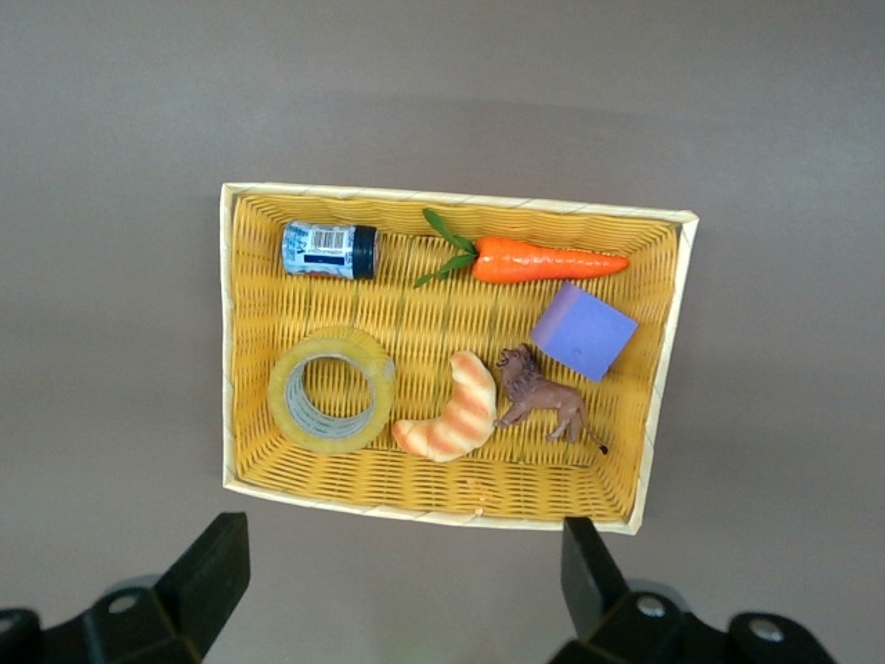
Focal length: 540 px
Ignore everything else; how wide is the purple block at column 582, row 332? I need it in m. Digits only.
0.072

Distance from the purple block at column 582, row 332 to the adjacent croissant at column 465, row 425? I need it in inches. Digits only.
5.4

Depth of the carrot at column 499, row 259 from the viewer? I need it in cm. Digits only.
46.7

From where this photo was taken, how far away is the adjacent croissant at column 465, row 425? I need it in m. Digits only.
0.500

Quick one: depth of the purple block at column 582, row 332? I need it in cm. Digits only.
45.8

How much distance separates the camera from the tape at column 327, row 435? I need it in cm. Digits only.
49.3

